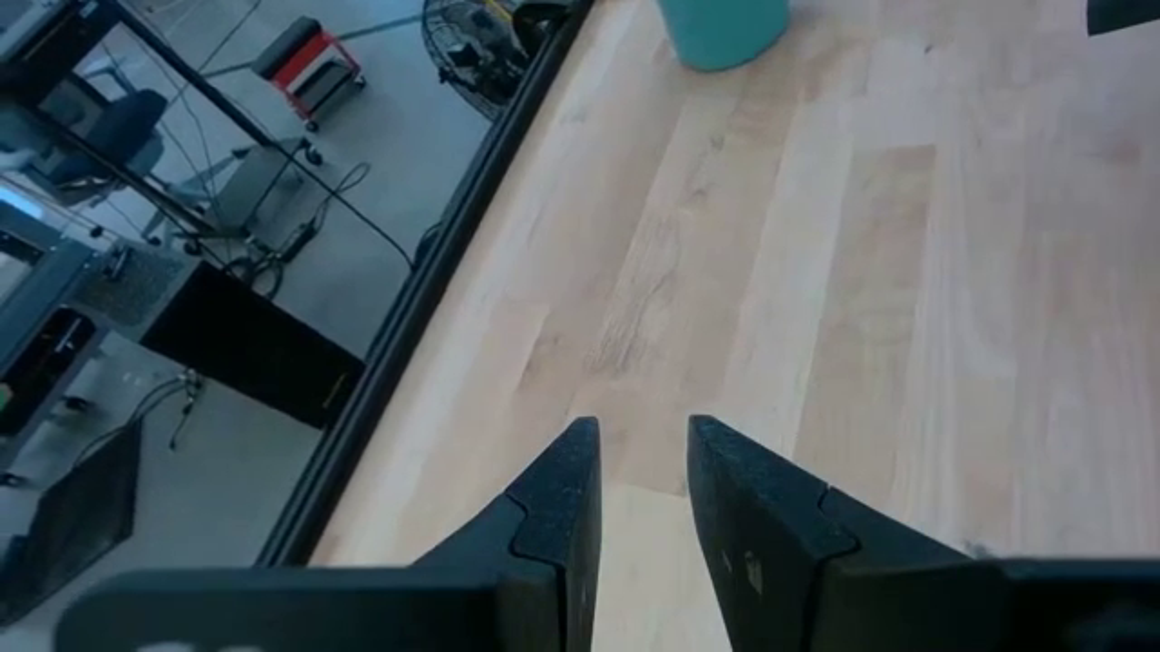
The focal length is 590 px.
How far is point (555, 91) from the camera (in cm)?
58.9
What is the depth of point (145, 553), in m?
1.967
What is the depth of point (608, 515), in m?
0.334
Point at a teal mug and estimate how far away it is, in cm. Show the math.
Pixel: (722, 29)
Edges: (669, 35), (780, 35)
Apparent size = 780 − 669 = 111 px
Real size ≈ 9.0 cm
Depth = focal length × real size ÷ apparent size = 590 × 9.0 ÷ 111 = 47.8 cm
